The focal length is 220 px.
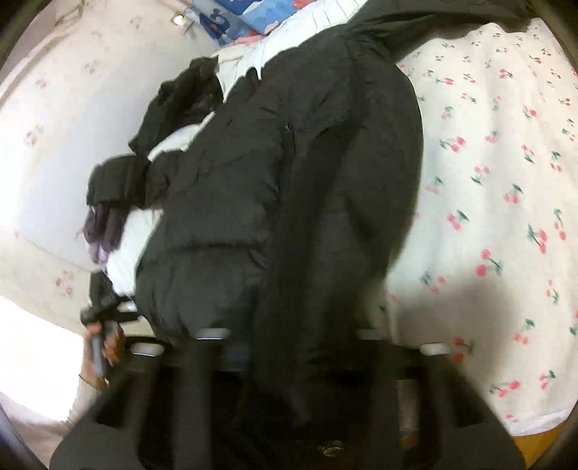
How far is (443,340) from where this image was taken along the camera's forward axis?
80 mm

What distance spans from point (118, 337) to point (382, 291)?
53.3 centimetres

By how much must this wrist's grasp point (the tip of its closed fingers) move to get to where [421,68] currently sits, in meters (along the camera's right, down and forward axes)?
(0.123, -0.191, 0.005)

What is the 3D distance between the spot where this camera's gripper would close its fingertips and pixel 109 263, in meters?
0.751

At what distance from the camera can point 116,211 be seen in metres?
0.576

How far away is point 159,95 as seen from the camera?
0.772 meters

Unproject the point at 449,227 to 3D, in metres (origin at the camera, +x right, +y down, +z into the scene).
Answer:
(0.084, -0.004, 0.093)

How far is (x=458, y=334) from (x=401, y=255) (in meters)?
0.055

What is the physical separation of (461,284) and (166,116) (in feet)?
3.366

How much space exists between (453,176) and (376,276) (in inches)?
2.87

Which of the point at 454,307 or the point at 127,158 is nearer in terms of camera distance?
the point at 454,307

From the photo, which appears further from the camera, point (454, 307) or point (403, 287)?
point (403, 287)

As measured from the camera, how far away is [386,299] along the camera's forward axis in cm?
11.0

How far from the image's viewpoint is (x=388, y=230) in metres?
0.116

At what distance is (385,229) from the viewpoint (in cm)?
11.6

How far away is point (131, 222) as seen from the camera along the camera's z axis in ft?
1.949

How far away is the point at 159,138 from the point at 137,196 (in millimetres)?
389

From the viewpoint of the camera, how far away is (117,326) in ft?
1.209

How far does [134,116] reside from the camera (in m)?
0.892

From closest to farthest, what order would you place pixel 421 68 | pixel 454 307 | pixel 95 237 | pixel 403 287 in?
pixel 454 307
pixel 403 287
pixel 421 68
pixel 95 237

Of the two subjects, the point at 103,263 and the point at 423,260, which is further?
the point at 103,263

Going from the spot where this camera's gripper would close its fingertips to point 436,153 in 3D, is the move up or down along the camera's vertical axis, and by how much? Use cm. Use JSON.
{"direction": "up", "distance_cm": 8.5}

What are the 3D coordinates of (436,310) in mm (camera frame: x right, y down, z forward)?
(73, 37, 88)

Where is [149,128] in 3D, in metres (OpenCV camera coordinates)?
(-0.624, -0.485, 0.790)

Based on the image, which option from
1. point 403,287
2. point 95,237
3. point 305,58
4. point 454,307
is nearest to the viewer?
point 454,307

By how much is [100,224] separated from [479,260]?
0.817 metres

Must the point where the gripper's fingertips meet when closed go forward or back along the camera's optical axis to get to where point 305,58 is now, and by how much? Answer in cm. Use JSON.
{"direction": "forward", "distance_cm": 11.6}
